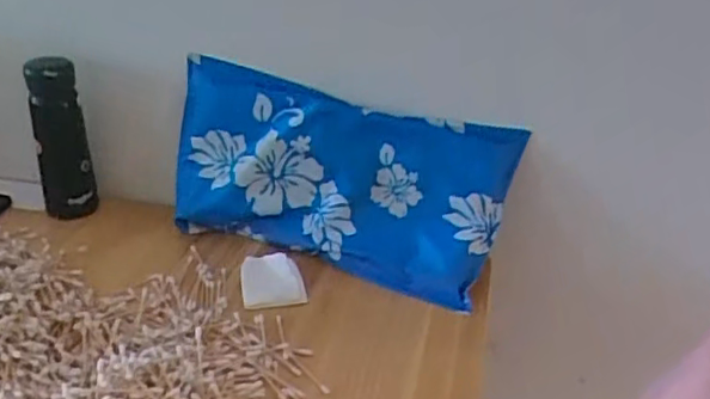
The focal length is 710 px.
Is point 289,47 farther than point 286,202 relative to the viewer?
No

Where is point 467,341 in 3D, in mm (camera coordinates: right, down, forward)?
(115, 145, 725)

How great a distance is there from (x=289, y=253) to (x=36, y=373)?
0.849ft

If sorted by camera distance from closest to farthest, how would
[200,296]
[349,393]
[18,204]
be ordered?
[349,393] < [200,296] < [18,204]

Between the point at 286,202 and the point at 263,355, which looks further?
the point at 286,202

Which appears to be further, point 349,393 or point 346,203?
point 346,203

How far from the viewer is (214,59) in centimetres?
68.2

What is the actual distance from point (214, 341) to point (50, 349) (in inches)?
5.55

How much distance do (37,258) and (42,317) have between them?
88mm

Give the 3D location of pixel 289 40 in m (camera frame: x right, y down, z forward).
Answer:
(-0.060, -0.146, 0.650)

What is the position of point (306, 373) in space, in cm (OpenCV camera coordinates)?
(-4.3, 15.3, 62.5)

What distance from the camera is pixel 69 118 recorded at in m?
0.735

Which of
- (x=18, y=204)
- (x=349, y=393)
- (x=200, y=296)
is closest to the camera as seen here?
(x=349, y=393)

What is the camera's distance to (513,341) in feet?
2.518

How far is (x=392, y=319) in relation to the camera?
2.288 ft

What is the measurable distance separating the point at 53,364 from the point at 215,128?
268mm

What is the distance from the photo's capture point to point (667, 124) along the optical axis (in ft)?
2.788

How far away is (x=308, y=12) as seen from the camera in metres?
0.601

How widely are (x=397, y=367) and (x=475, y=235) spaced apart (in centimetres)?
15.6

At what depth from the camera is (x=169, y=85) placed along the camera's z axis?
0.744 m

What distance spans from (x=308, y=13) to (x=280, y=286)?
26.5 cm

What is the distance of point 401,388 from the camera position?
636 millimetres

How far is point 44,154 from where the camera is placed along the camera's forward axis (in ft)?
2.460
